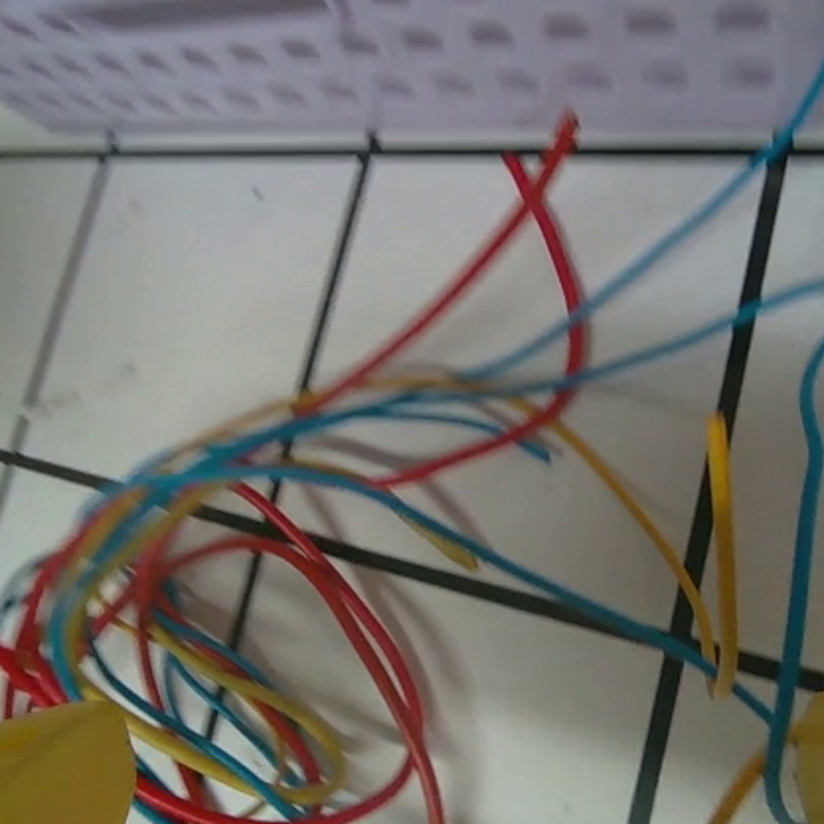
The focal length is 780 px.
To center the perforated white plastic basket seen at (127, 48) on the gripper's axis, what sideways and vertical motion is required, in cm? left by 7.6 / up by 7.6
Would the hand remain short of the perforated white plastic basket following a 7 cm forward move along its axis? yes
